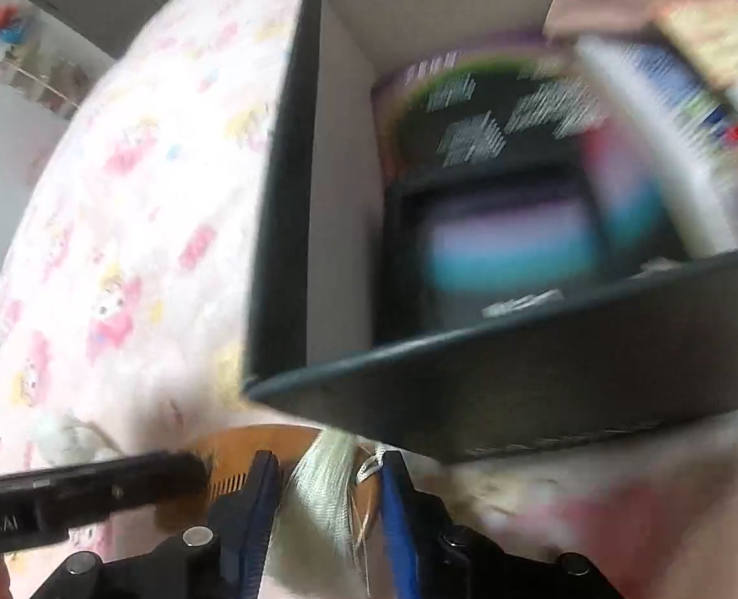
* **lens-to-pixel (427, 24) distance (centimeters):** 21
* **sensor-to-pixel (369, 464) distance (centimeters):** 12
* **camera proximity pixel (161, 577) vs pixel (301, 518):** pixel (161, 577)
* **pixel (320, 80) depth beyond pixel (465, 556) (centimeters):** 9
* **Distance (pixel (143, 223), pixel (427, 24)) (centimeters):** 26
* **pixel (143, 223) depth estimate (centimeters):** 28
